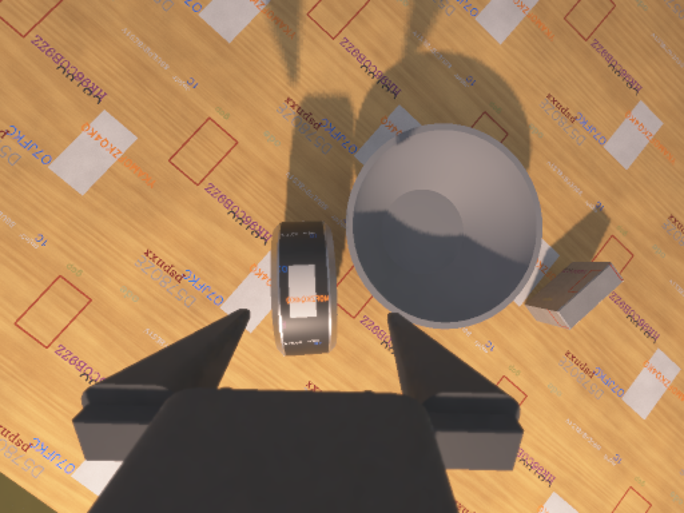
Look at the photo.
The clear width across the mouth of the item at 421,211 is 129mm.
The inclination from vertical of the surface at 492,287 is 27 degrees.
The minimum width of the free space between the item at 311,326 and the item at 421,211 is 10mm.
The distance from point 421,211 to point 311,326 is 140mm.
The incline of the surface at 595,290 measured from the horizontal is 1 degree.
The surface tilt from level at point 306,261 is 24 degrees.
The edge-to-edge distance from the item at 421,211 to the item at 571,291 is 42mm.
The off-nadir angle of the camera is 7 degrees.
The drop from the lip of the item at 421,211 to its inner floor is 44mm.
